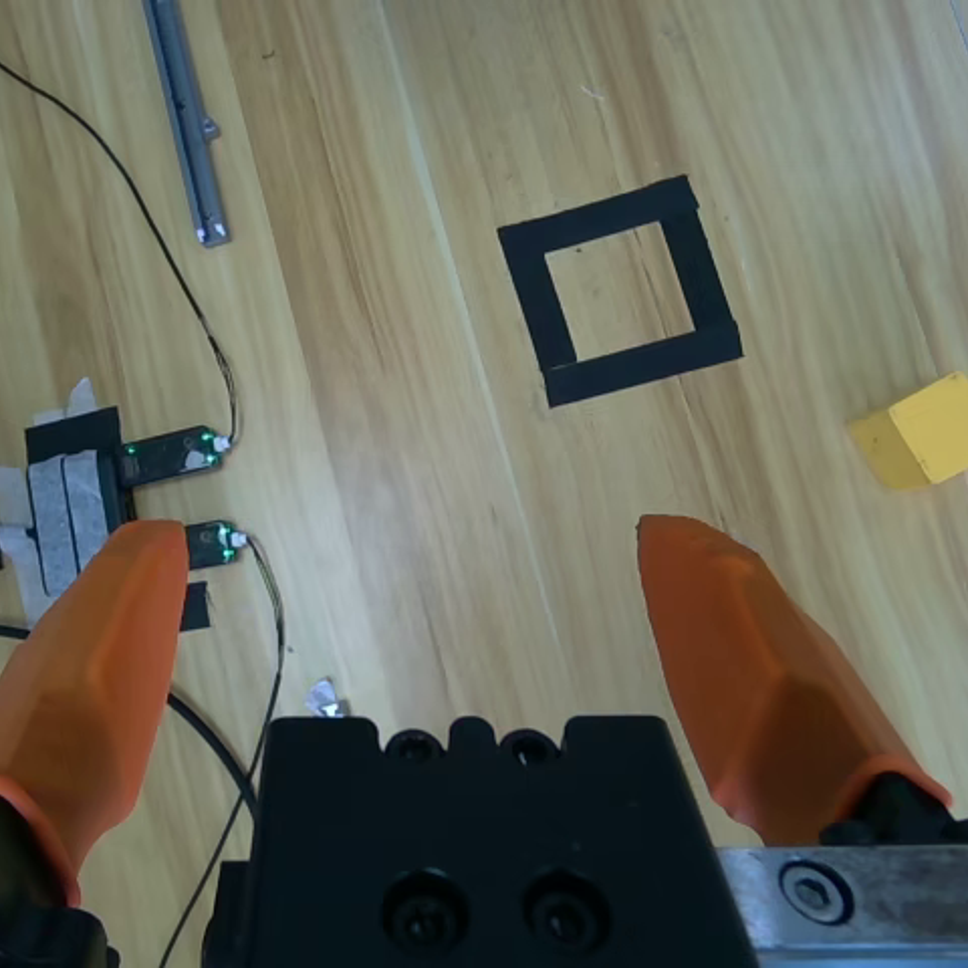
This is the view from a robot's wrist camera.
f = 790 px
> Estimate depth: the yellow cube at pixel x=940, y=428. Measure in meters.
0.354 meters
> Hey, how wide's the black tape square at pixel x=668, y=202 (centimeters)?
10.2 centimeters
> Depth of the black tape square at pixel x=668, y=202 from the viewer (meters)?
0.416 meters
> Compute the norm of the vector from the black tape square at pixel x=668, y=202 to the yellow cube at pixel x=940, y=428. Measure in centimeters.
17.2 centimeters
